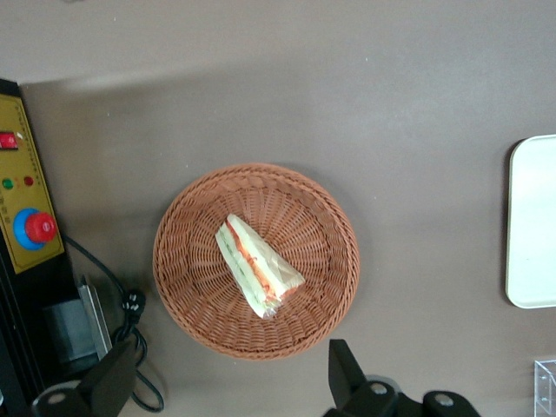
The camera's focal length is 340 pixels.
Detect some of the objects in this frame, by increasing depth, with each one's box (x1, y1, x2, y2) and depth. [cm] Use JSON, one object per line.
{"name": "black yellow control box", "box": [0, 80, 78, 415], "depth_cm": 44.6}
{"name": "wrapped sandwich", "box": [215, 214, 305, 318], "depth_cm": 45.4}
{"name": "brown wicker basket", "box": [154, 164, 360, 360], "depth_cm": 50.2}
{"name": "white tray", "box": [506, 135, 556, 308], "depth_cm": 51.4}

